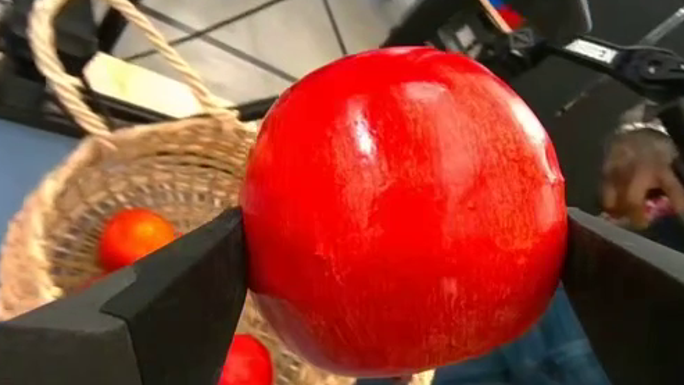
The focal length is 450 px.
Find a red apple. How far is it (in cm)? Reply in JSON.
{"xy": [404, 206], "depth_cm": 8.4}
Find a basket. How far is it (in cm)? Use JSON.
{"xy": [164, 167], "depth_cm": 53.0}
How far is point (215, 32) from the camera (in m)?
2.478
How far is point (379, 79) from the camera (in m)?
0.093
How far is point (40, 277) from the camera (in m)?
0.264
